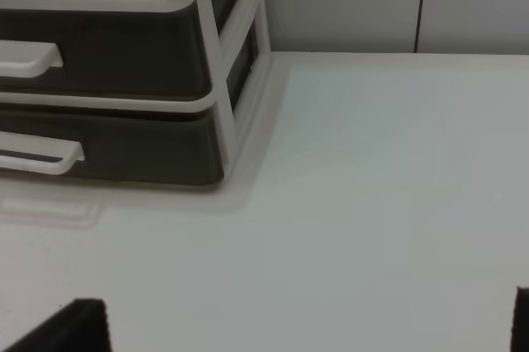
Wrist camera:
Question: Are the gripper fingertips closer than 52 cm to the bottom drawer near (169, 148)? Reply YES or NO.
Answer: YES

